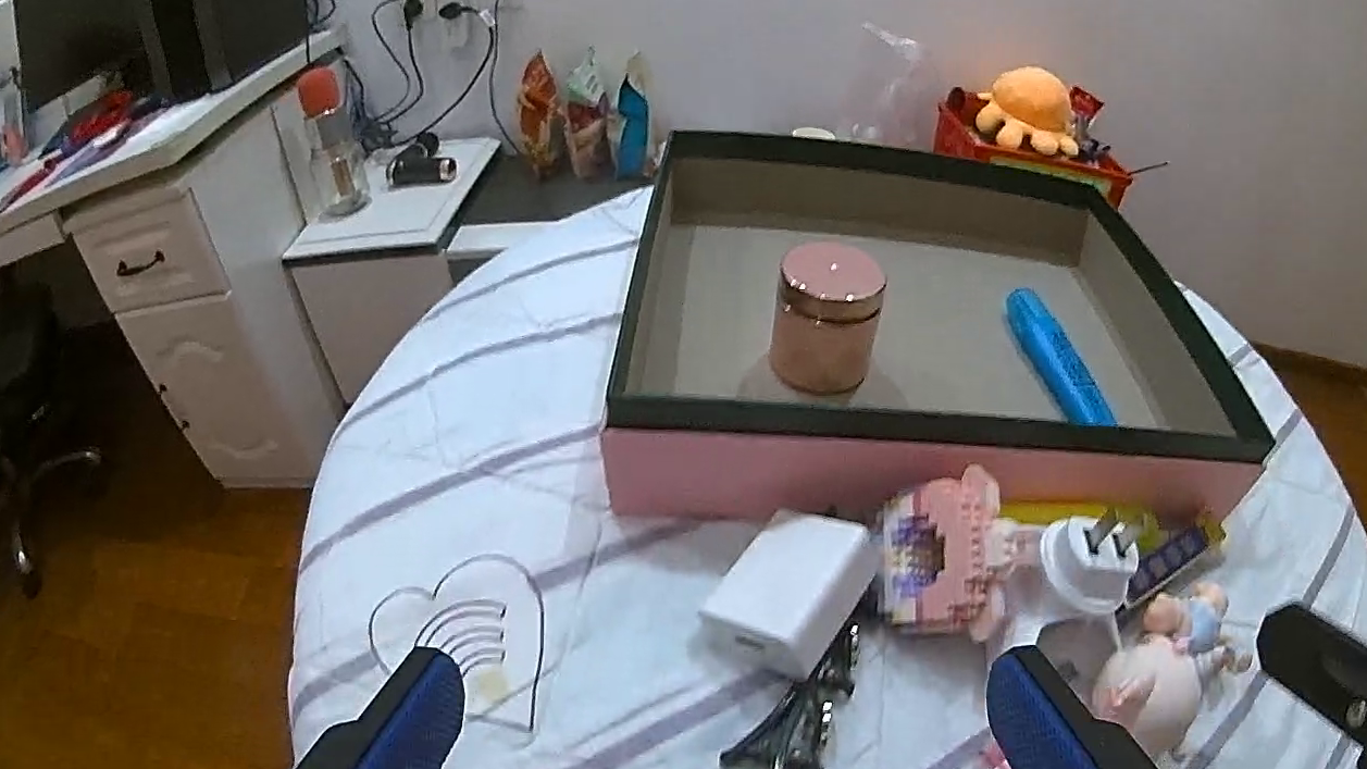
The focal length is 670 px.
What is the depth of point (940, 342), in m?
0.331
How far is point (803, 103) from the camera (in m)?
1.111
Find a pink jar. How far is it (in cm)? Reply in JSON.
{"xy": [829, 331], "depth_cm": 27.2}
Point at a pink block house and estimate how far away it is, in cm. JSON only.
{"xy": [937, 559], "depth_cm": 22.2}
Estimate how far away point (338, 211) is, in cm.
95.0
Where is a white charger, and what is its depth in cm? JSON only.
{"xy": [791, 592], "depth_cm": 20.6}
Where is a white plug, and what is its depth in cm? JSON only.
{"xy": [1090, 570], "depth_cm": 18.8}
